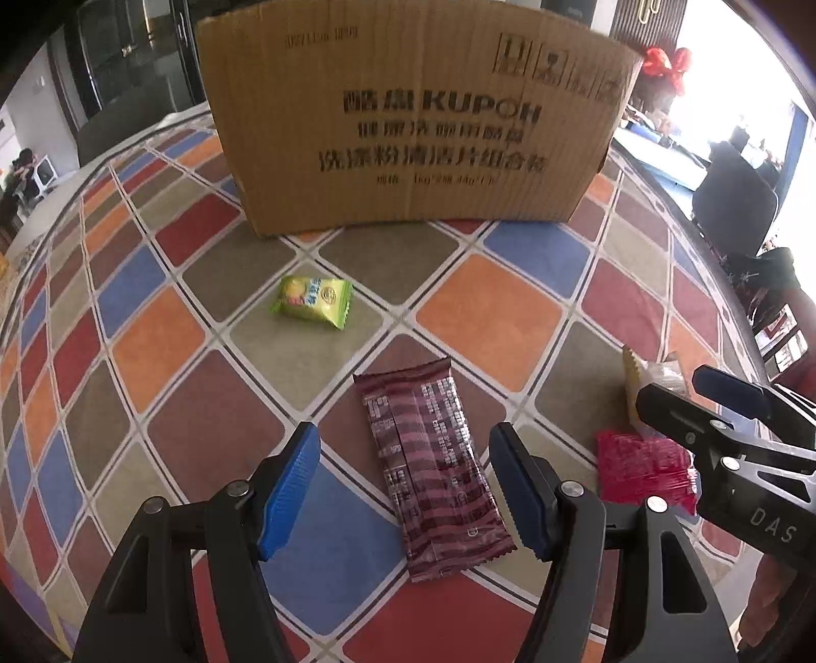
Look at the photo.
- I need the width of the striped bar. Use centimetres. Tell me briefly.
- roughly 4.0 centimeters
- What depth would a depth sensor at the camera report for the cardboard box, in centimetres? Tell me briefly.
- Depth: 12.5 centimeters.
